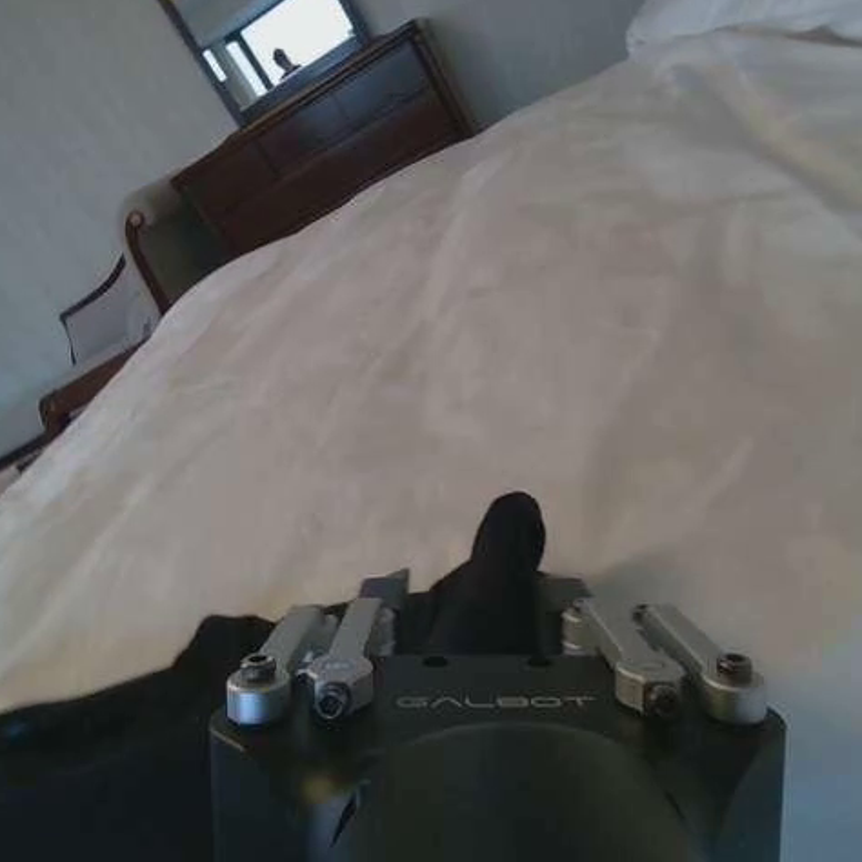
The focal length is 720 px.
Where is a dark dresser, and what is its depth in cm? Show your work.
Location: (380, 111)
Edge pixels: (199, 210), (443, 76)
Apparent size = √((443 − 199)² + (210 − 76)²) = 278 px
True size ≈ 112.5 cm
Depth = focal length × true size / apparent size = 720 × 112.5 / 278 = 291.4 cm
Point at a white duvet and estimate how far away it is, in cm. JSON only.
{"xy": [704, 306], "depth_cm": 36.9}
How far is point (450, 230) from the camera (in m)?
0.733
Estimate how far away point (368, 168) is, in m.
2.825
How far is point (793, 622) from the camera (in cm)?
19.4
